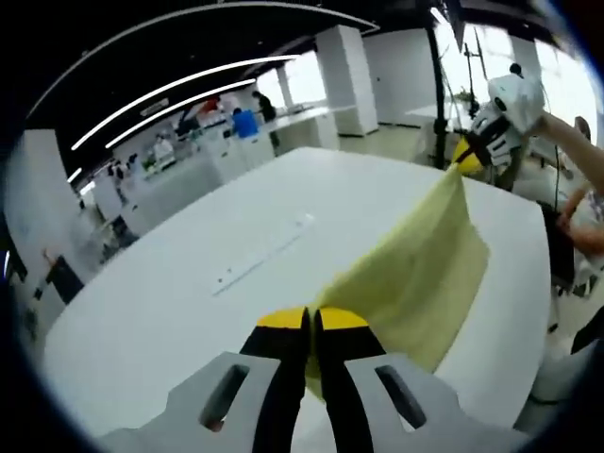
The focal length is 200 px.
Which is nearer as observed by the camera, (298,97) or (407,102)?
(407,102)

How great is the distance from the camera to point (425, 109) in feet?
5.959

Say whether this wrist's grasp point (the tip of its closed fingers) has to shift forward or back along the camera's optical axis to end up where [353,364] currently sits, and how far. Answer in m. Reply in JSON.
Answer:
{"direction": "back", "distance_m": 0.069}

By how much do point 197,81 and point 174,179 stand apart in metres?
5.670

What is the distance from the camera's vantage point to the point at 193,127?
4.839m

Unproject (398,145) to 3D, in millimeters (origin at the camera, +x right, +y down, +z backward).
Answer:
(1530, -1306, -3049)

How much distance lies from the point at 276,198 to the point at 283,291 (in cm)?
36.2

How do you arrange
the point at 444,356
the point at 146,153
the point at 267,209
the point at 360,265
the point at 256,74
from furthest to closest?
the point at 256,74, the point at 146,153, the point at 267,209, the point at 444,356, the point at 360,265

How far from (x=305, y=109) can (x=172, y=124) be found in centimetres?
418.1

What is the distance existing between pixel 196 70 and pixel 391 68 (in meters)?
4.603

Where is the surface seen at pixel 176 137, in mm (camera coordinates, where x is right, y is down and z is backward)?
(-4036, -2554, -4708)

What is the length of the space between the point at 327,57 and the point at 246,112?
2.706 meters

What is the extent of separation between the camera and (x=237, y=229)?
1.752 feet

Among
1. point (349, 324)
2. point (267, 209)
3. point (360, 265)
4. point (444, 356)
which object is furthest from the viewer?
point (267, 209)

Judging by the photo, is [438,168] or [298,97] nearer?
[438,168]

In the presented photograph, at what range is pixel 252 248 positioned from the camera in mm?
454

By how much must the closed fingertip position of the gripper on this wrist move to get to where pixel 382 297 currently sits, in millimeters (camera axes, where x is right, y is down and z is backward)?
(57, 6, -10)

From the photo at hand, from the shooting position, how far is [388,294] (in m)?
0.138

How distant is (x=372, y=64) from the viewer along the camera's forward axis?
139.95 inches

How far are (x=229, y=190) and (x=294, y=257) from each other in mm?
557

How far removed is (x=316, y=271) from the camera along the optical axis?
360 millimetres

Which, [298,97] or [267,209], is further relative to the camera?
[298,97]

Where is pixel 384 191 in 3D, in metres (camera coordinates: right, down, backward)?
(0.209, -0.085, -0.532)

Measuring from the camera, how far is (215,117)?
4973 mm

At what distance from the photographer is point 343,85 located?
345.0 centimetres

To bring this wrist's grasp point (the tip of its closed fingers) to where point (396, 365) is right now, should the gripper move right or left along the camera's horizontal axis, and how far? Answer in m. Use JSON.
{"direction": "right", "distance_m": 0.032}

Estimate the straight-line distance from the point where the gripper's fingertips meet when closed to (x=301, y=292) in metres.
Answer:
0.216
